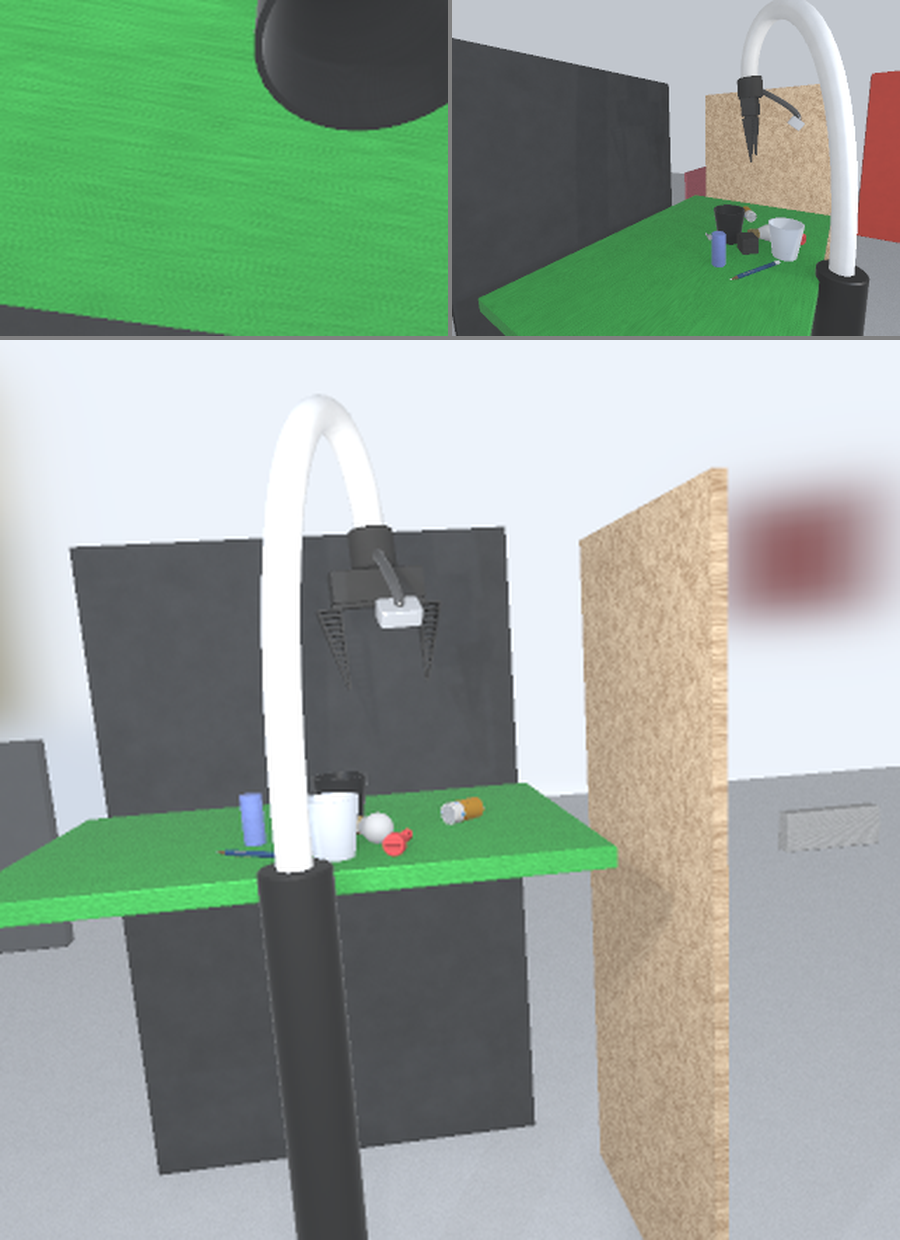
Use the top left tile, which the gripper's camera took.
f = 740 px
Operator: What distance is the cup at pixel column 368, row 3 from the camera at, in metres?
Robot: Depth: 0.324 m.
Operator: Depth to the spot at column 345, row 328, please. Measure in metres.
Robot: About 0.532 m from the camera.
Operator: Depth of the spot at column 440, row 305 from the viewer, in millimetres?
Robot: Roughly 518 mm.
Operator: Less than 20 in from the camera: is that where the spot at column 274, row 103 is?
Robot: yes
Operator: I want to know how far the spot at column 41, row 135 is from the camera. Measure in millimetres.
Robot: The depth is 397 mm.
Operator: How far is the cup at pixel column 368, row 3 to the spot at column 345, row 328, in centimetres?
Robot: ~27.5 cm
